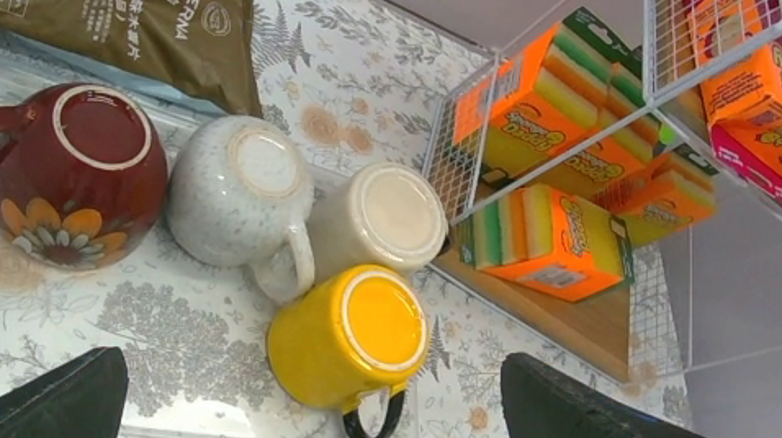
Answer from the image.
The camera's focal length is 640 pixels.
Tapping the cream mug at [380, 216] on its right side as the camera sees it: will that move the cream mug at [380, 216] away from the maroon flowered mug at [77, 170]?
No

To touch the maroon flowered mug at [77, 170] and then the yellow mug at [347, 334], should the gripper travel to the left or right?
Right

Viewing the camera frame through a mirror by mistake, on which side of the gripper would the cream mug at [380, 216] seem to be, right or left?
Left

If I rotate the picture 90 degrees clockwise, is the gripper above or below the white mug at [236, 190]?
Below

